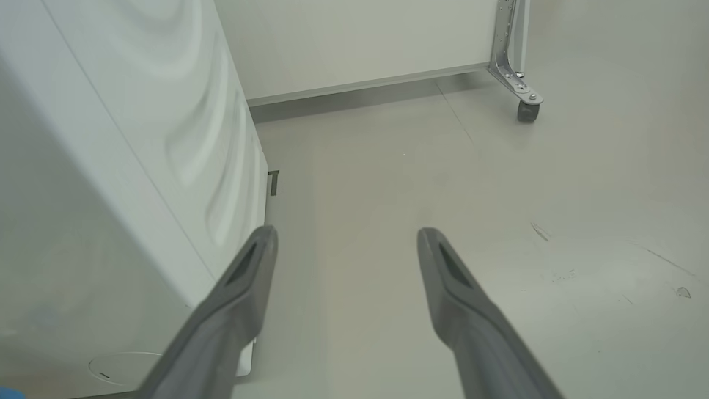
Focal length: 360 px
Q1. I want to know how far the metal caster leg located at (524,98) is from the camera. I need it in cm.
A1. 84.5 cm

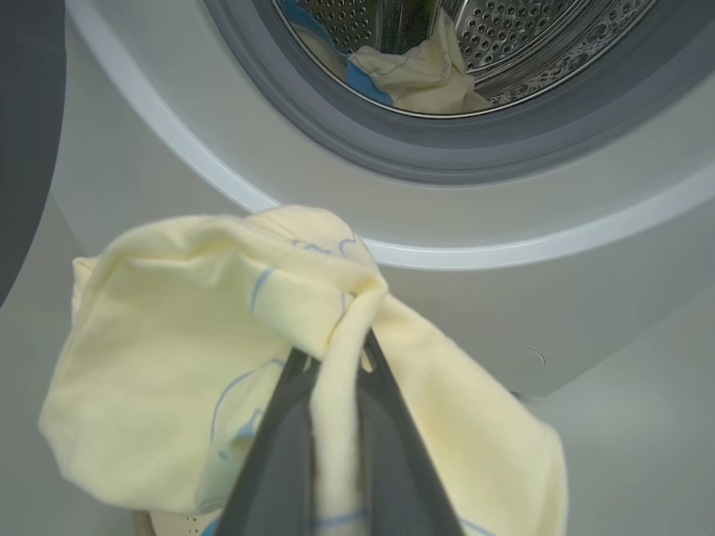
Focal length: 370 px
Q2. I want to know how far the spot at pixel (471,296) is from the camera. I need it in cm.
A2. 33.8 cm

